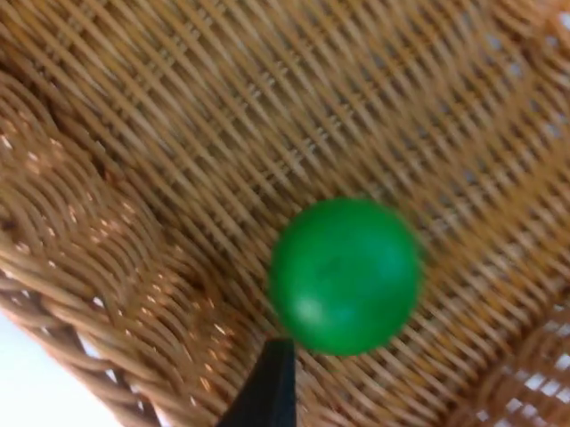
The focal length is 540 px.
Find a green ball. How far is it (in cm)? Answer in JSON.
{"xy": [345, 274], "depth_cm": 14.9}
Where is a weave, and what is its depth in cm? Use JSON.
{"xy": [178, 133], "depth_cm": 17.0}
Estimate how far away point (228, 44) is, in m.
0.17
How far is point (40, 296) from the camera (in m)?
0.13
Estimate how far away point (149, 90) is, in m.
0.17
